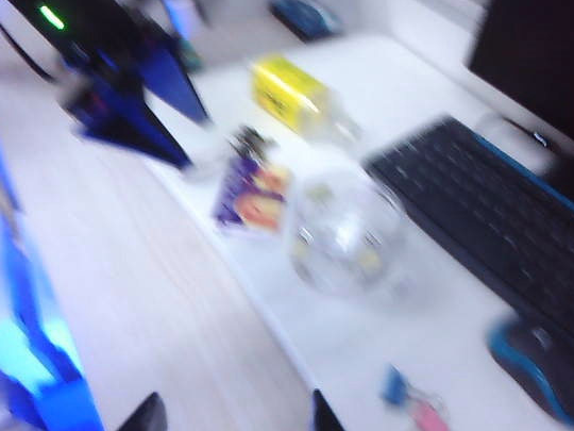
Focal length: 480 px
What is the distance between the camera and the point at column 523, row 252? 46.6cm
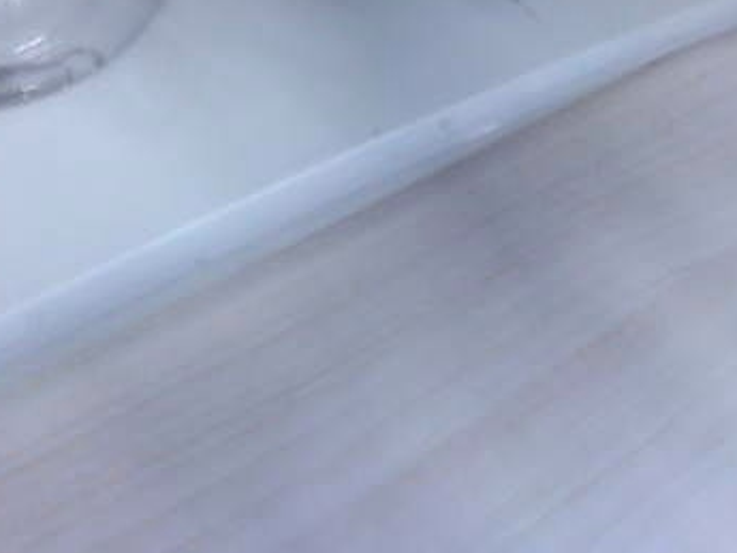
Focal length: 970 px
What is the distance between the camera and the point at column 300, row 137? 23.1cm
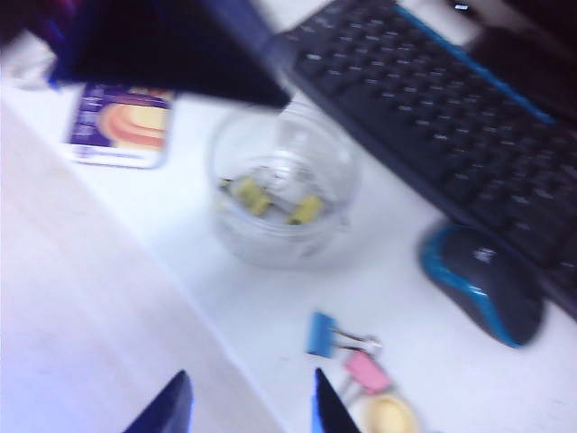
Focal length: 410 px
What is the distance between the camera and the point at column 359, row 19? 39.1cm
